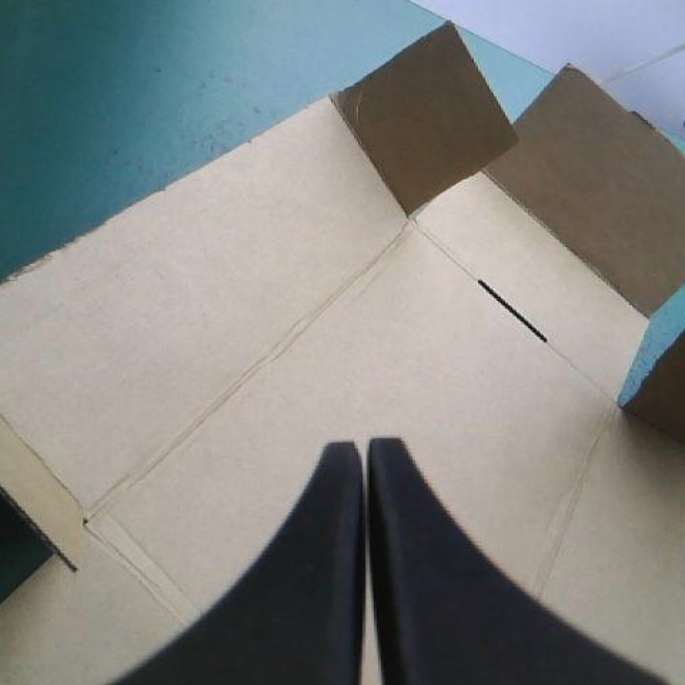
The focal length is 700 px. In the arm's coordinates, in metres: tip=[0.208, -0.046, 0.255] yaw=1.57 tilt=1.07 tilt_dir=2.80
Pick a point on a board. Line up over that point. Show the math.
Board: pixel (261, 328)
Going straight down, the gripper lands at: (86, 666)
Error right in the picture: about 0.057 m
Error up in the picture: about 0.160 m
Picture right, in the arm's axes = (cos(yaw), sin(yaw)) = (cos(1.57), sin(1.57)) = (0.001, 1.000)
Picture up, in the arm's axes = (-sin(yaw), cos(yaw)) = (-1.000, 0.001)
Move = error right * picture right + error up * picture up = 0.057 * (0.001, 1.000) + 0.160 * (-1.000, 0.001) = (-0.160, 0.057) m
Target = tip + move = (0.208, -0.046) + (-0.160, 0.057) = (0.048, 0.011) m
Distance to move = sqrt((-0.160)^2 + 0.057^2) = 0.170 m
Lined up already (within 0.02 m)? 0.170 >= 0.02, so no
